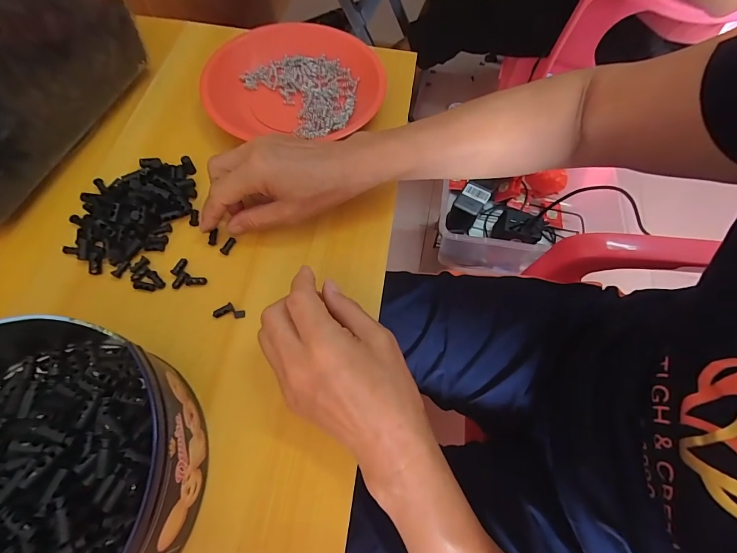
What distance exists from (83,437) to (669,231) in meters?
0.766

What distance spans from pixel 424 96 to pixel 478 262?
80.7cm

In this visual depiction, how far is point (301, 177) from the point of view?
28.4cm

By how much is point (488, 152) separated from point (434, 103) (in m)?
1.033

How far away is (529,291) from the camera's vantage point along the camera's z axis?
16.41 inches

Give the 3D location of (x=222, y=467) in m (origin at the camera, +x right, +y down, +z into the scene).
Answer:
(-0.103, 0.135, 0.248)

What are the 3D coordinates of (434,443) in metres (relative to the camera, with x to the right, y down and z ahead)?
(0.041, 0.103, 0.216)

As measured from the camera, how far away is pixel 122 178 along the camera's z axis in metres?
0.342

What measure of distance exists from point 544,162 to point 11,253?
0.485 meters

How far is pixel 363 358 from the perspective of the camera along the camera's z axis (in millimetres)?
214

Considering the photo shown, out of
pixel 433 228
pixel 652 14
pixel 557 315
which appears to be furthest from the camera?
pixel 433 228

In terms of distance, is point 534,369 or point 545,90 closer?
point 545,90

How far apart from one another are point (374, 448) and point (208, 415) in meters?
0.134

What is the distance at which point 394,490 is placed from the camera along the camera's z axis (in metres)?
0.212

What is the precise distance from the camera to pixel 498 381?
1.340ft

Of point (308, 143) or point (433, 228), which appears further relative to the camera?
point (433, 228)

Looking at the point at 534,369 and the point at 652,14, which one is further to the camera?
the point at 652,14

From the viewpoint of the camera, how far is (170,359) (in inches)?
11.07

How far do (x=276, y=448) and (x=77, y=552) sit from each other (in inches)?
4.64

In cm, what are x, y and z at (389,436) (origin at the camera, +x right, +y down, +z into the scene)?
(1.3, 9.6, 21.1)

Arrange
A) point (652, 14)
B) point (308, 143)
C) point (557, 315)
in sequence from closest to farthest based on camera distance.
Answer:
point (308, 143) → point (557, 315) → point (652, 14)

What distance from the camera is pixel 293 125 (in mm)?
386

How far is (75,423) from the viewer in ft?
0.754
